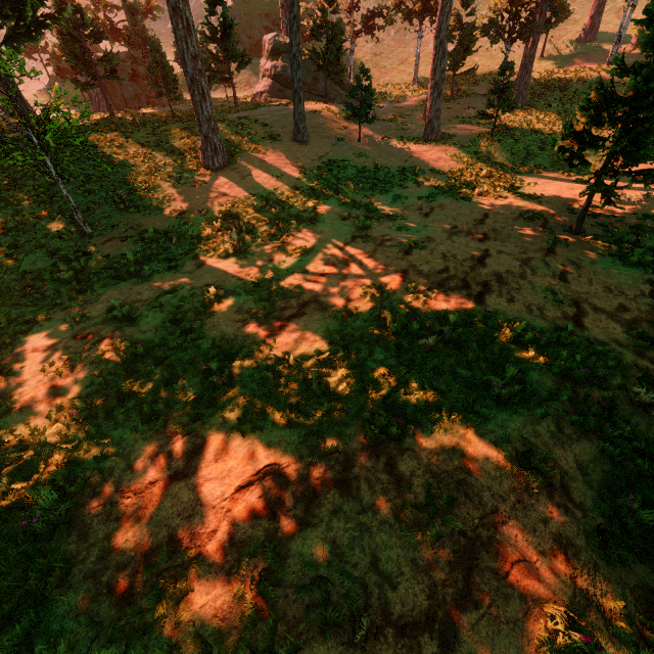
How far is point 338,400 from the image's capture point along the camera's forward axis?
5.95m

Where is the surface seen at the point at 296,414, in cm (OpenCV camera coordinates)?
(-53, 155, 579)

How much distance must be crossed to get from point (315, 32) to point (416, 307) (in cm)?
2425

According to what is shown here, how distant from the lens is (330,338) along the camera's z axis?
714 centimetres

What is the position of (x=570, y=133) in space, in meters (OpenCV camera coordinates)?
(7.75, -6.16, 10.40)

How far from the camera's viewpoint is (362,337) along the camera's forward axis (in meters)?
7.15

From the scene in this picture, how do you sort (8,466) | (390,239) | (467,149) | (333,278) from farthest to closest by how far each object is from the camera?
(467,149), (390,239), (333,278), (8,466)

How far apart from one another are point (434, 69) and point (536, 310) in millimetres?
17304

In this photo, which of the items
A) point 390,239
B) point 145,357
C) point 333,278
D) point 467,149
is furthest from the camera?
point 467,149

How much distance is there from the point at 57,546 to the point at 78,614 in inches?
39.1

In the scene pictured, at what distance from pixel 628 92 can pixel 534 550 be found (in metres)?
11.0

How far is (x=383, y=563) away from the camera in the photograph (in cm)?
412

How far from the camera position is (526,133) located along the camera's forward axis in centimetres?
1939

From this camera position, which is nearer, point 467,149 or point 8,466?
point 8,466

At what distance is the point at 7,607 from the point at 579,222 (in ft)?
52.9

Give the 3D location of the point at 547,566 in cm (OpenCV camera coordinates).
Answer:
(274, 298, 407)

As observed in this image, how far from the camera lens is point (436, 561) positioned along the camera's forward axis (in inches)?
162

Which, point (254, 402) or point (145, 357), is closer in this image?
point (254, 402)

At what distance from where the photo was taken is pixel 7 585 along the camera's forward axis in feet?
13.9

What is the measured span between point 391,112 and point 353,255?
71.2 feet

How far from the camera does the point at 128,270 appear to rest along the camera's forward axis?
10742 mm

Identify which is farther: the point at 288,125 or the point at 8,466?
the point at 288,125

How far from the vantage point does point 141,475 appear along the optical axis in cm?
520
